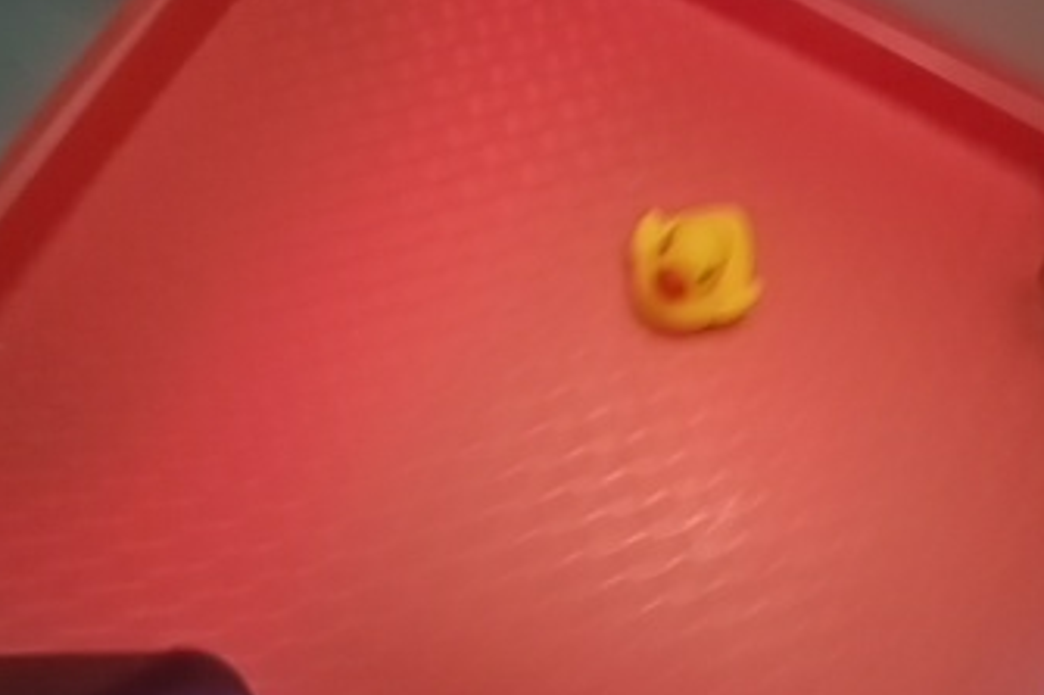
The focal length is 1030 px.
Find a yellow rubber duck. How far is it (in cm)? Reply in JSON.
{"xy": [693, 260], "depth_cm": 26.0}
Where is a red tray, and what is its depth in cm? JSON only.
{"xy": [659, 656], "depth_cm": 24.8}
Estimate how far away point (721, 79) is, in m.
0.294
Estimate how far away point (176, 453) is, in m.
0.251
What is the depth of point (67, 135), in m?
0.261
